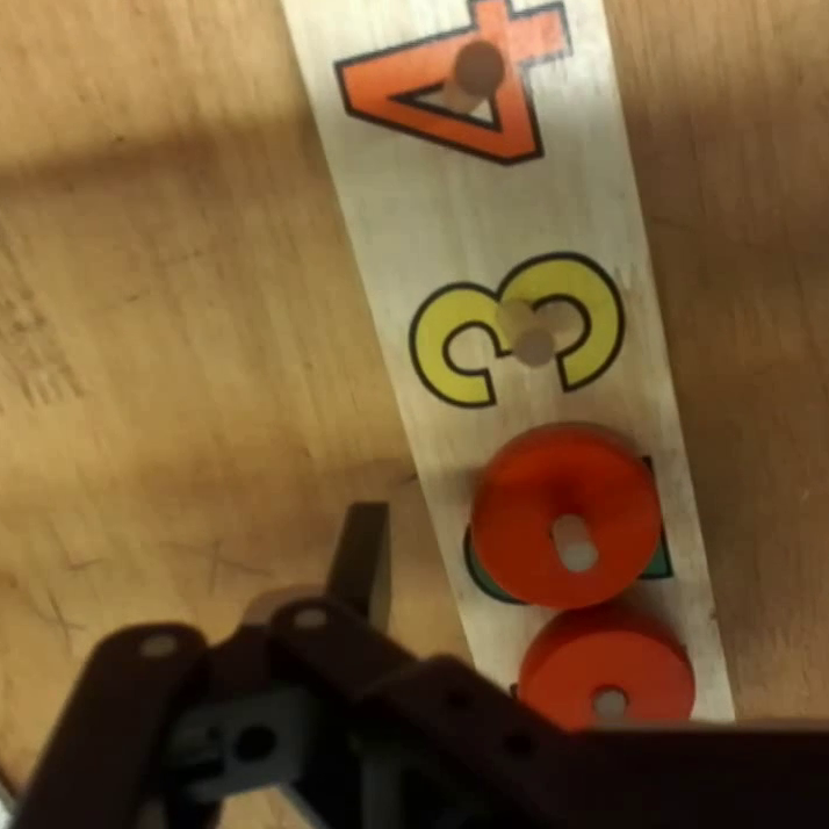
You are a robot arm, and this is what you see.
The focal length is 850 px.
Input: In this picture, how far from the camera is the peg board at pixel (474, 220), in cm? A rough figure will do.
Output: ~17 cm
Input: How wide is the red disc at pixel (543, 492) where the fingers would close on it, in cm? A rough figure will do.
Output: ~4 cm
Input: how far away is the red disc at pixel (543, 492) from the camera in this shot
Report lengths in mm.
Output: ~171 mm
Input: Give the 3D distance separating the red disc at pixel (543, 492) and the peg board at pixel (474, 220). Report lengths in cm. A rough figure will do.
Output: ~6 cm
